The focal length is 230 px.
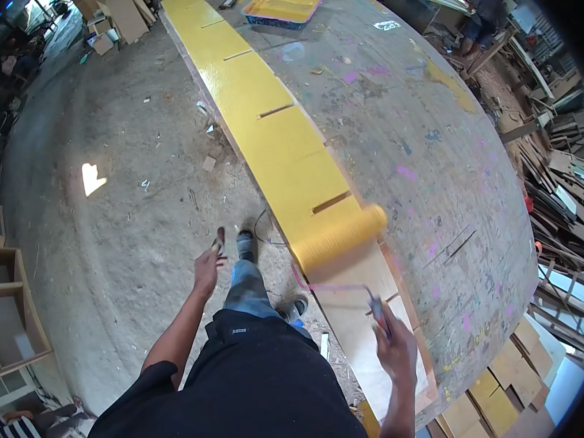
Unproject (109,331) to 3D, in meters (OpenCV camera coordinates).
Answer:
(-1.372, 0.856, 1.121)

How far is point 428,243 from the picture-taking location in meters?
0.604

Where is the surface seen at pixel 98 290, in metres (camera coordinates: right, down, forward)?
(-1.471, 0.542, 1.178)

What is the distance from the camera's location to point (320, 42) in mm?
682

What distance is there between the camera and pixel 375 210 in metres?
0.497

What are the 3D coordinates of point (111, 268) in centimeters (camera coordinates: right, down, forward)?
(-132.3, 35.3, 122.8)

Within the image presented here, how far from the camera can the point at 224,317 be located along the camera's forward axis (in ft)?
1.760

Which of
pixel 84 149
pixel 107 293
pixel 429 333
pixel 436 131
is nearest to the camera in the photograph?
pixel 429 333

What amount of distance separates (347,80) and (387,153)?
29.4 cm

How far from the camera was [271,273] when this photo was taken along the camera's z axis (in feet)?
4.424

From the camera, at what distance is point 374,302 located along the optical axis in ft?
1.408

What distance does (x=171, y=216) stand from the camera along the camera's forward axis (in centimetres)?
135.5

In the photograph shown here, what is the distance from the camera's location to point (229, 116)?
553 mm

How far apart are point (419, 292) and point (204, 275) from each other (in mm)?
611

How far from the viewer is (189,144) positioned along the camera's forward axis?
1.409 m

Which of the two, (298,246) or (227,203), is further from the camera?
(227,203)

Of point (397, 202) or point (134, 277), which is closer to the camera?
point (397, 202)

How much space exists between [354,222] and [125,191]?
64.11 inches

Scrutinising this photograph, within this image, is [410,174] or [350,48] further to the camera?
[350,48]

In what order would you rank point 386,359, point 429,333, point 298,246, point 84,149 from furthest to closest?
point 84,149 → point 429,333 → point 298,246 → point 386,359

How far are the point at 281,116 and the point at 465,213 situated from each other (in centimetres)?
70.3

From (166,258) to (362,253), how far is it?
128.7cm

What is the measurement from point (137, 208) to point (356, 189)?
1.466 metres
